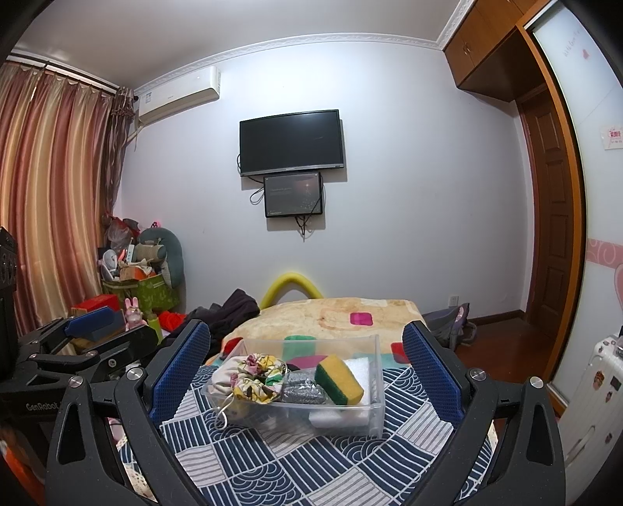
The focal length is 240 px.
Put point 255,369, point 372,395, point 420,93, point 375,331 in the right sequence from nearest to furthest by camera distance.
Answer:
1. point 372,395
2. point 255,369
3. point 375,331
4. point 420,93

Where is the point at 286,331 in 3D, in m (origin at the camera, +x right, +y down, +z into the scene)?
(-0.058, 0.231, 0.745)

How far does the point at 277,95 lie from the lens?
59.59 inches

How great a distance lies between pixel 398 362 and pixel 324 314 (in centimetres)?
37.2

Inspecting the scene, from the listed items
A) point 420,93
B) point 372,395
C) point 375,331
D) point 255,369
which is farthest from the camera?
point 420,93

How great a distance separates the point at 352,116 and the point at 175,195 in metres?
1.513

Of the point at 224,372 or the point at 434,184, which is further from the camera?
the point at 434,184

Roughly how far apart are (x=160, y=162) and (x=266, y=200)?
109.8 centimetres

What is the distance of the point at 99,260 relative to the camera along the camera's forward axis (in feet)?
4.826

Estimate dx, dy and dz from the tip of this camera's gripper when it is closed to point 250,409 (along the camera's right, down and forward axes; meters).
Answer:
(-0.074, 0.166, 0.143)

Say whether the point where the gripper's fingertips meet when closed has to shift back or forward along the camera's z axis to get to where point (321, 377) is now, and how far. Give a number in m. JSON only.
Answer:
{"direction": "forward", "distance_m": 0.150}

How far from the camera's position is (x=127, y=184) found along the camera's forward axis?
1.766 metres

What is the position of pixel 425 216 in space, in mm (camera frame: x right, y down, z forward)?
(865, -302, 1551)

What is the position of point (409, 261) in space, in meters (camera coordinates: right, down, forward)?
(0.750, 0.016, 1.621)

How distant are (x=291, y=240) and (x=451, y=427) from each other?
154.4 centimetres

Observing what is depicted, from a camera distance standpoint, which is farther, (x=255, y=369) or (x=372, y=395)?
(x=255, y=369)

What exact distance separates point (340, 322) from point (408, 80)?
6.044ft

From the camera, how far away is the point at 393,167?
152.1 centimetres

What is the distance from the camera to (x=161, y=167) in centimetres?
170.4

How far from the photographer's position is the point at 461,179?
1463mm

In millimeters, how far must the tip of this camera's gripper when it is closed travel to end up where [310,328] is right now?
675

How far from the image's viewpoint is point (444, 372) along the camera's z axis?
0.075 m

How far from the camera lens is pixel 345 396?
0.803ft

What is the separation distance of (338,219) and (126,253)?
1.694 meters

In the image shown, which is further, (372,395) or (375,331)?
(375,331)

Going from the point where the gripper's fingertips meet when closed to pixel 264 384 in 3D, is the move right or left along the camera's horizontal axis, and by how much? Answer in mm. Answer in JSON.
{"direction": "left", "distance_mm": 56}

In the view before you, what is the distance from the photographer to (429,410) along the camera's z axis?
10.31 inches
